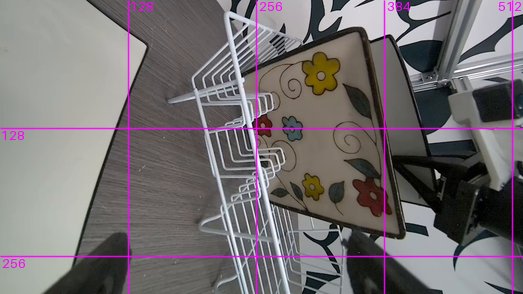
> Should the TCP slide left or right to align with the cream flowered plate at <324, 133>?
right
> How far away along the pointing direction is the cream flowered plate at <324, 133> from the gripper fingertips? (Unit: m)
0.186
